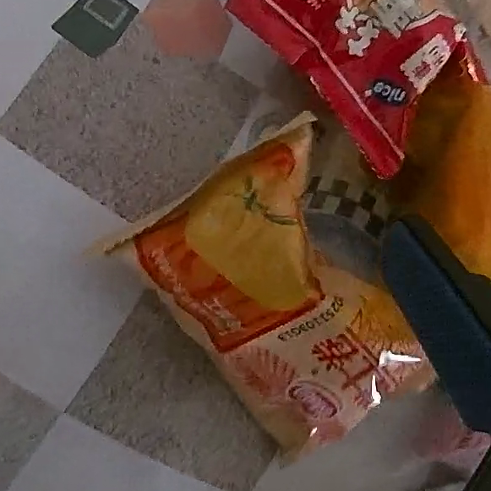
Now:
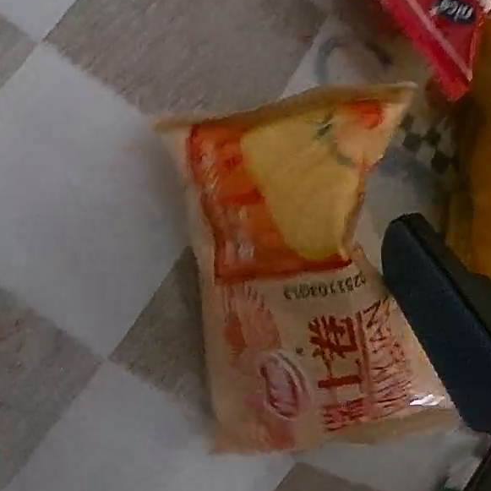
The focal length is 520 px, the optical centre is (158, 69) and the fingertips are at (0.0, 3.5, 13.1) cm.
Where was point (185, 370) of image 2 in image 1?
[133, 422]
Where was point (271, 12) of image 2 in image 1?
[207, 92]
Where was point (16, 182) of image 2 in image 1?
out of view
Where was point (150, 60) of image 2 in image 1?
[93, 143]
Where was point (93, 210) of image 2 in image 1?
[45, 283]
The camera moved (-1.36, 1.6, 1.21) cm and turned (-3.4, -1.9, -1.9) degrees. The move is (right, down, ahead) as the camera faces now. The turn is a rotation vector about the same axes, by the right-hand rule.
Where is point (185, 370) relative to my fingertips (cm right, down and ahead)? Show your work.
In image 1: (133, 422)
Lens distortion: too large to triangulate
Depth by eye ≈ 12.4 cm
Right of the camera ≈ 0.7 cm
Down from the camera ≈ 8.2 cm
Offset = (right, down, depth) − fingertips = (0.7, 8.2, 12.4) − (0.0, 3.5, 13.1) = (0.7, 4.7, -0.7) cm
Between the fingers? no
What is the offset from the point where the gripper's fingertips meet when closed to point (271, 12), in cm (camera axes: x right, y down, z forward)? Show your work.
In image 1: (207, 92)
Lens distortion: small
With the camera's turn undone = (207, 92) rotated by (3.4, 1.9, 1.9) degrees = (224, 63)
Disparity in y = 63 − 12 = 51 px
Pixels from centre = 63 − 69 = -6 px
Depth = (focal length × move down − pixels from centre × move ahead) / disparity = (520 × 1.6 − (-6) × 1.21) / 51 = (832 − (-7.26)) / 51 = 839.26 / 51 = 16.5 cm
Right of the camera = (x − centre x) × depth / focal length = (271 − 158) × 16.5 / 520 = 3.6 cm
Down from the camera = (y − centre y) × depth / focal length = (12 − 69) × 16.5 / 520 = -1.8 cm
Offset = (right, down, depth) − fingertips = (3.6, -1.8, 16.5) − (0.0, 3.5, 13.1) = (3.6, -5.3, 3.4) cm
Between the fingers? no
